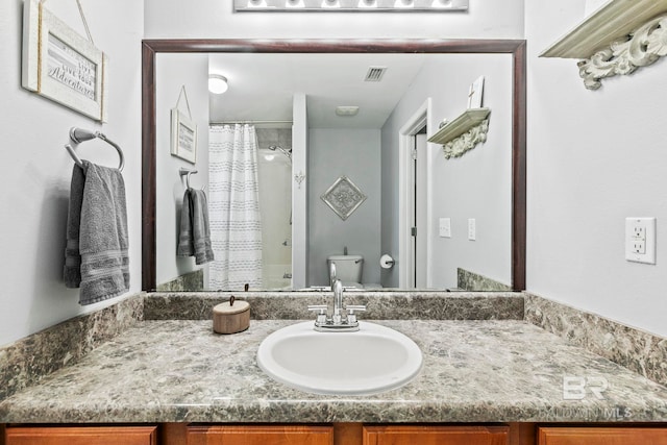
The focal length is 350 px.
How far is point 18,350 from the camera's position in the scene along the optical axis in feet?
2.56

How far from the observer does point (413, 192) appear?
57.3 inches

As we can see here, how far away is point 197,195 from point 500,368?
3.88ft

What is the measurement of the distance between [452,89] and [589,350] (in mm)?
1016

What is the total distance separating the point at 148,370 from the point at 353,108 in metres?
1.13

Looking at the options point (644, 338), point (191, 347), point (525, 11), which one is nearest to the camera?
point (644, 338)

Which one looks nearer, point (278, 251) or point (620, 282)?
point (620, 282)

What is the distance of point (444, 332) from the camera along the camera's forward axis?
118cm

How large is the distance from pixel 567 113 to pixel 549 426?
891mm

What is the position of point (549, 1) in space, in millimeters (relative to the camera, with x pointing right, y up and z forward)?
(739, 755, 1198)

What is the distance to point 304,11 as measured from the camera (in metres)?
1.36

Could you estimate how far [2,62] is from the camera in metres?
0.76

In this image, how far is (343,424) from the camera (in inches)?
30.1

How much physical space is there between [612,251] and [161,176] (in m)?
1.51

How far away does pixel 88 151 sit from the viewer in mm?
1028

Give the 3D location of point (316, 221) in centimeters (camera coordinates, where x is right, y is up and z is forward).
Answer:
(-7, 0, 142)

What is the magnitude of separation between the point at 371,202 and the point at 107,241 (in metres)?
0.91

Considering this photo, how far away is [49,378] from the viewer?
0.84 meters

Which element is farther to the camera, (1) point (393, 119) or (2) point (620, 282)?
(1) point (393, 119)

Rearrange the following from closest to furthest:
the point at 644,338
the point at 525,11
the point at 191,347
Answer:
the point at 644,338 → the point at 191,347 → the point at 525,11

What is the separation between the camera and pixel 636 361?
854 mm

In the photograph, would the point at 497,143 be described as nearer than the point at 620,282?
No

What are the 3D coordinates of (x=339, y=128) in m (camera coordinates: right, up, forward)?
(0.02, 0.38, 1.42)
